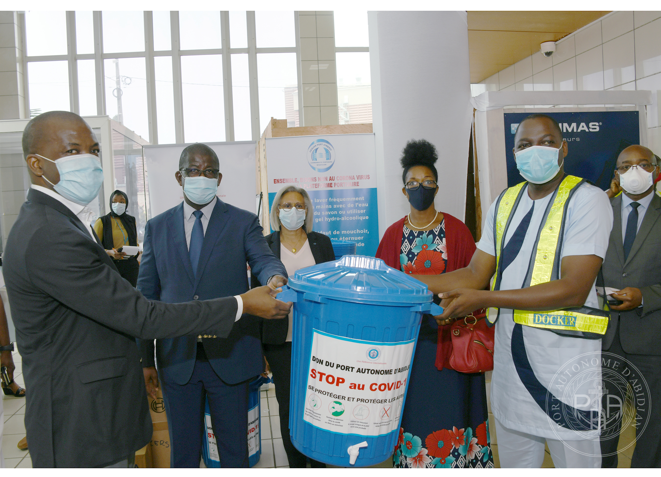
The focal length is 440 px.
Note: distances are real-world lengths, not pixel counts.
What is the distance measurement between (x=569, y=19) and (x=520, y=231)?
373cm

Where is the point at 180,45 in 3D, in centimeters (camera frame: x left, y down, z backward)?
(293, -377, -859)

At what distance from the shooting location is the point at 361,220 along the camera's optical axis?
12.0 feet

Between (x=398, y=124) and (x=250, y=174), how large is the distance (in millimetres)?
1855

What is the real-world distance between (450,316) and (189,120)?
827 centimetres

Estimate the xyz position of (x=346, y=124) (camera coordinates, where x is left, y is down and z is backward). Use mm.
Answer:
(-131, -929, -3598)

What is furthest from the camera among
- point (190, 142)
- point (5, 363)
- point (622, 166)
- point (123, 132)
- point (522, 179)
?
point (190, 142)

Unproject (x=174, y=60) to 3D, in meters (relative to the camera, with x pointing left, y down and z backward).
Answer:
(3.03, -3.46, -8.55)

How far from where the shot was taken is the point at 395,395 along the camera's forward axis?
4.25 feet

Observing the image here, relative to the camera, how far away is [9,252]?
4.09 feet

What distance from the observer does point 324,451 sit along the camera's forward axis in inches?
51.2

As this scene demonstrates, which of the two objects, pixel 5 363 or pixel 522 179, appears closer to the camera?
pixel 5 363

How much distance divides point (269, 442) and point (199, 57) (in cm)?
779

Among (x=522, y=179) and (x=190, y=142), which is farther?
(x=190, y=142)

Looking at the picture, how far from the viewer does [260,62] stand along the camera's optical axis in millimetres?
8742

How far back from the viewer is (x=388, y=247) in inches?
92.0

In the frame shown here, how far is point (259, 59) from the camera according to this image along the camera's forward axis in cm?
873

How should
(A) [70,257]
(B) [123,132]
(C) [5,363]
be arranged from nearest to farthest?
(A) [70,257]
(C) [5,363]
(B) [123,132]

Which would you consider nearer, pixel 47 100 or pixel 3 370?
pixel 3 370

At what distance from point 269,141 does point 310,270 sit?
7.91 ft

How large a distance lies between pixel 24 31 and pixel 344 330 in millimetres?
10052

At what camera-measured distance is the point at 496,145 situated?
10.6ft

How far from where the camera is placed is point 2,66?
26.6ft
